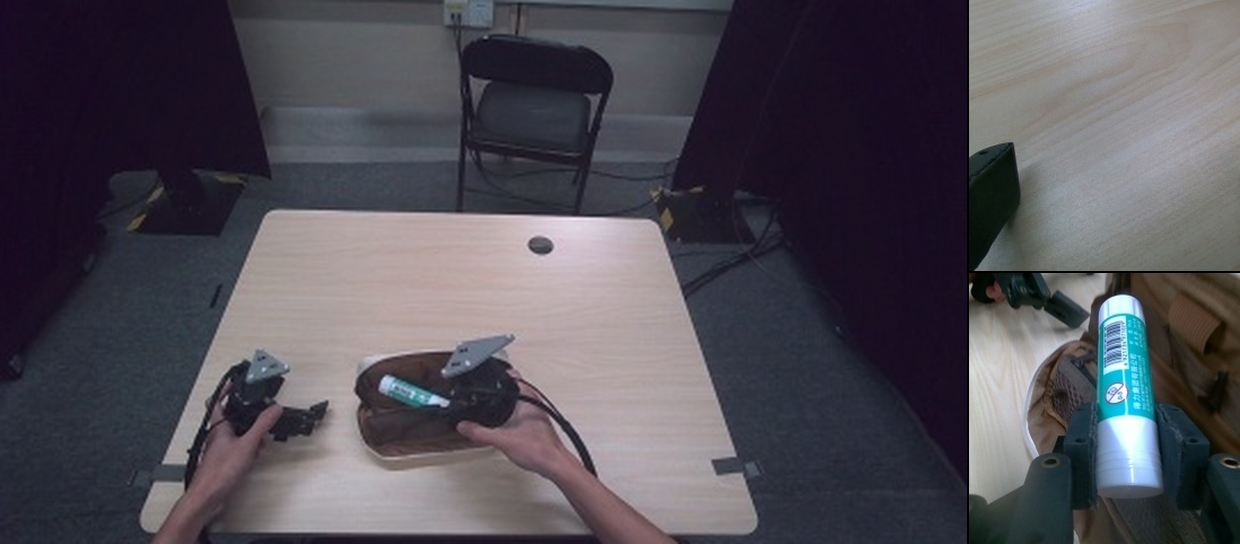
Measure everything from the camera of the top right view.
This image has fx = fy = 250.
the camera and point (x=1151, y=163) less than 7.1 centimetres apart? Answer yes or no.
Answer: No
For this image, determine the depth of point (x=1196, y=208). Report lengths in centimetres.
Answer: 9.8 centimetres.
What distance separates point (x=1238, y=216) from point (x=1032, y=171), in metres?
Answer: Looks like 0.087 metres.
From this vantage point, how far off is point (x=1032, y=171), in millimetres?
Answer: Point (x=1032, y=171) sits about 107 millimetres away.
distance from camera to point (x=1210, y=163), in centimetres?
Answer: Roughly 10.6 centimetres.
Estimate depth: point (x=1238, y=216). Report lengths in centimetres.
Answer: I'd say 9.5 centimetres.
